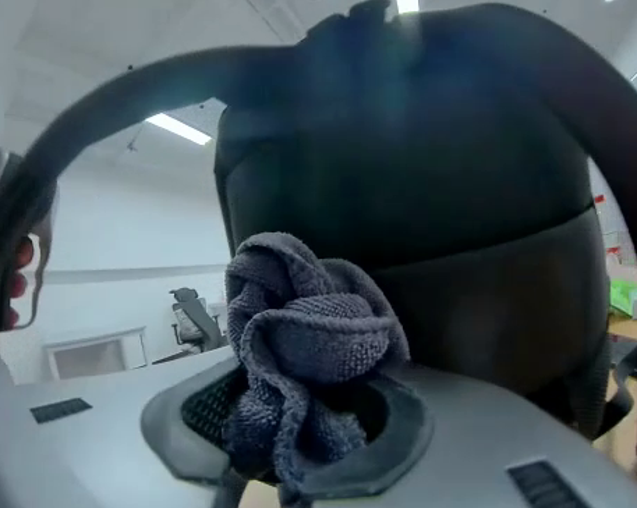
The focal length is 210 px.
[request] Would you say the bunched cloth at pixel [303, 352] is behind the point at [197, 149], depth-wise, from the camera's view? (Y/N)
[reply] N
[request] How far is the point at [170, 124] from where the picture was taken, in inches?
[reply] around 67.9 in
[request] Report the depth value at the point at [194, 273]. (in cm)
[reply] around 333.4 cm
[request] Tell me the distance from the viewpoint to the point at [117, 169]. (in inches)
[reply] around 85.4 in
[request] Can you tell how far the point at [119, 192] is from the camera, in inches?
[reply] around 86.7 in
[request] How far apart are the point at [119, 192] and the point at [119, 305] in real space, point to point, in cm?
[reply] around 164.3 cm
